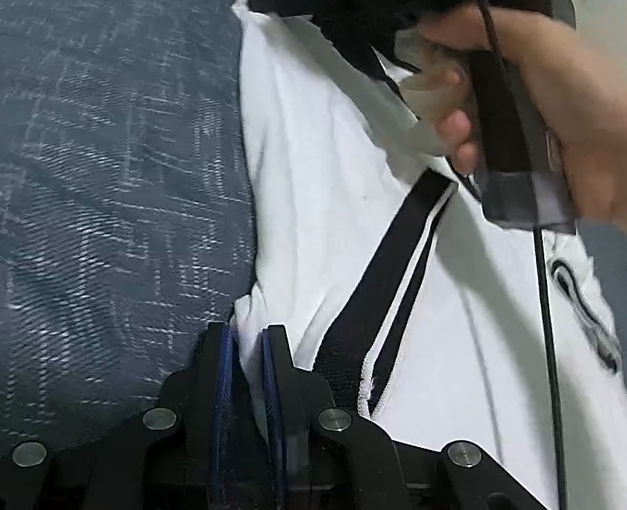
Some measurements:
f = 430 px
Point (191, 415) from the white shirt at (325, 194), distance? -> 13.0 centimeters
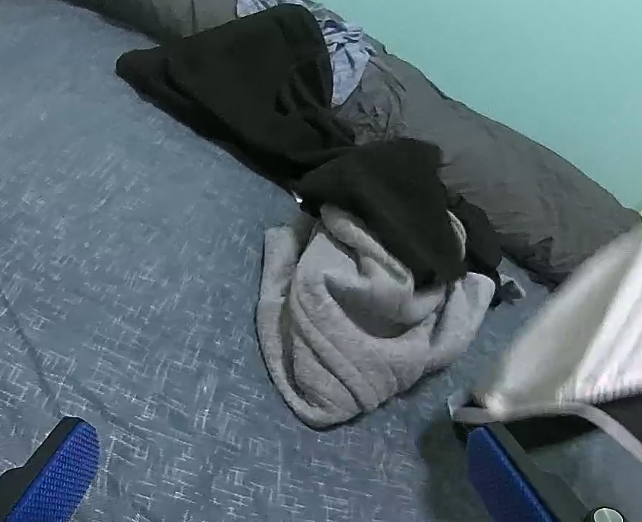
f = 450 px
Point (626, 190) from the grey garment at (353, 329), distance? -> 122.4 centimeters
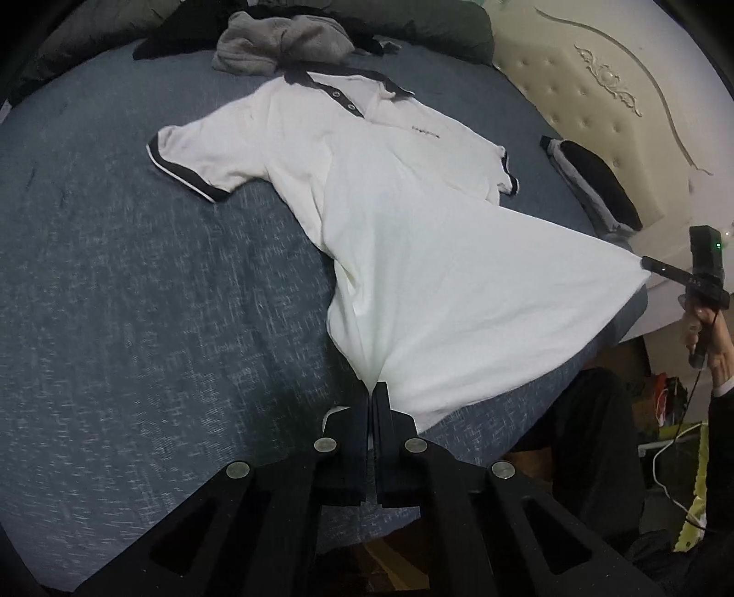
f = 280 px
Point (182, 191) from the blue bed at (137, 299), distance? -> 12.8 centimeters
